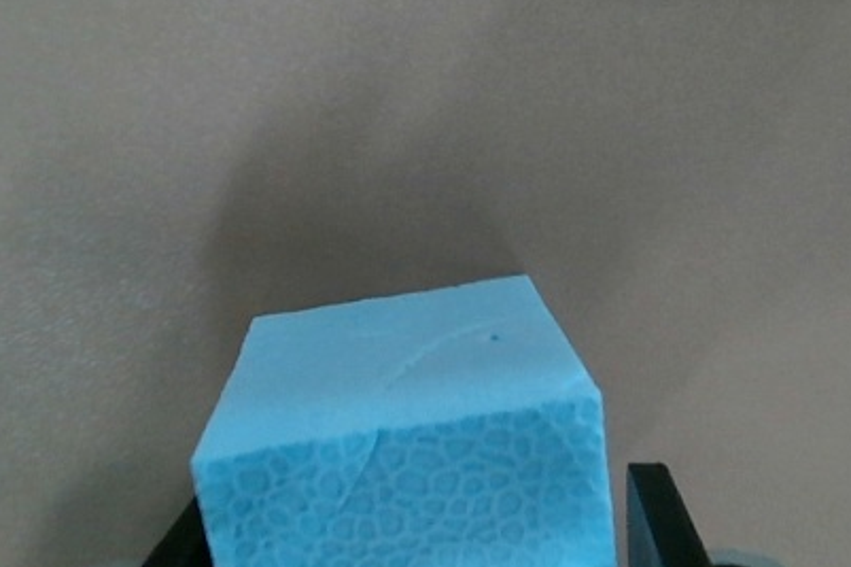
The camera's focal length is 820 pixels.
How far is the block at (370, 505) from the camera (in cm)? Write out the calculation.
Real size ≈ 6.0 cm
Edge pixels: (205, 521), (607, 483)
Size in pixels = √((607 - 205)² + (521 - 483)²) = 404 px
Depth = focal length · real size / size in pixels = 820 · 6.0 / 404 = 12.2 cm
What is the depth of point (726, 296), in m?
0.186
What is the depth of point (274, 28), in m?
0.161
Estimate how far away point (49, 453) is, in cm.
17.2
